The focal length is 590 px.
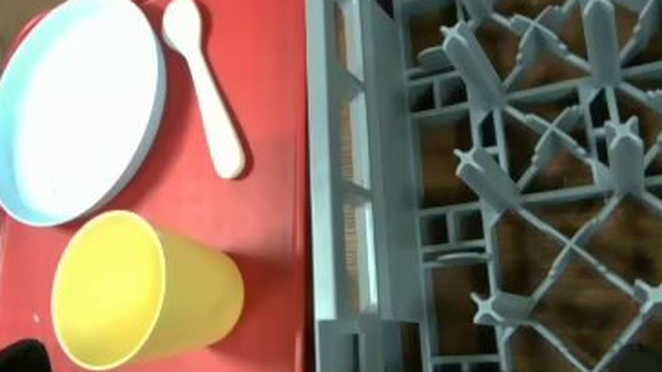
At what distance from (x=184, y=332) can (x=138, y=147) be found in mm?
144

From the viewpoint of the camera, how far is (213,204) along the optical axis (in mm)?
378

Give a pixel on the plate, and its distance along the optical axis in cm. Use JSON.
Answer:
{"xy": [84, 102], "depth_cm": 45.3}

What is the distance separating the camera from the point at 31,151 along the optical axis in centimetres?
47.0

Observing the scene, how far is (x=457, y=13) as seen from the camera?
32.2 cm

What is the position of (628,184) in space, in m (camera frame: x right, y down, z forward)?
(0.127, -0.001, 0.250)

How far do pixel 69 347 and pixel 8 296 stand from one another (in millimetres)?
193

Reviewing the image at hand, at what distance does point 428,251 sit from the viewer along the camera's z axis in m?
0.300

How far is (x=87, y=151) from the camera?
440mm

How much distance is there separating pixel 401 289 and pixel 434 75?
0.117 meters

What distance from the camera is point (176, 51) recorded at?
0.421 m

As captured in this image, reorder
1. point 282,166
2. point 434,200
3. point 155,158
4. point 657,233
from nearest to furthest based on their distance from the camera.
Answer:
point 657,233, point 434,200, point 282,166, point 155,158

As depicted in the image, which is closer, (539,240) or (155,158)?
(539,240)

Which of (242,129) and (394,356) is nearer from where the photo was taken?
(394,356)

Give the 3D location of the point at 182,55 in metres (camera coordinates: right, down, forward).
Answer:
(-0.105, -0.093, 0.411)

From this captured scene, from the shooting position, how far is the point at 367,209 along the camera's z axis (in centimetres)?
26.2

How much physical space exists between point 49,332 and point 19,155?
149 mm

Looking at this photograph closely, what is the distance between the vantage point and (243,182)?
1.214ft
